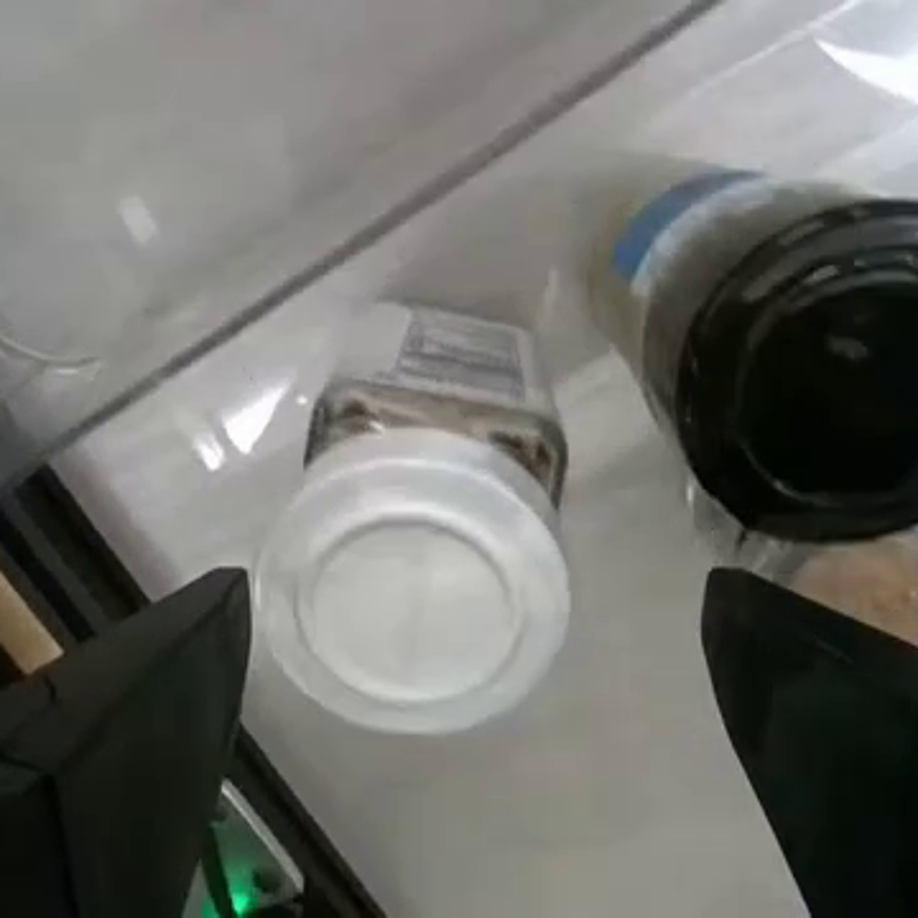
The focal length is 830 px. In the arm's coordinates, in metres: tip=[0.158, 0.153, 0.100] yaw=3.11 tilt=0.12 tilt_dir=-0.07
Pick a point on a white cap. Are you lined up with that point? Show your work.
White cap: at (409, 575)
Spot straight below the gripper: (487, 610)
Gap right in the picture ≈ -0.009 m
Gap up in the picture ≈ 0.008 m
Picture right, in the arm's axes = (cos(yaw), sin(yaw)) = (cos(3.11), sin(3.11)) = (-1.000, 0.032)
Picture up, in the arm's axes = (-sin(yaw), cos(yaw)) = (-0.032, -1.000)
Move = gap right · picture right + gap up · picture up = -0.009 · (-1.000, 0.032) + 0.008 · (-0.032, -1.000) = (0.009, -0.008) m
New position = tip + move = (0.158, 0.153) + (0.009, -0.008) = (0.167, 0.145) m
Distance to move = √(0.009² + (-0.008)²) = 0.012 m
Lined up (within 0.02 m)? 0.012 < 0.02, so yes
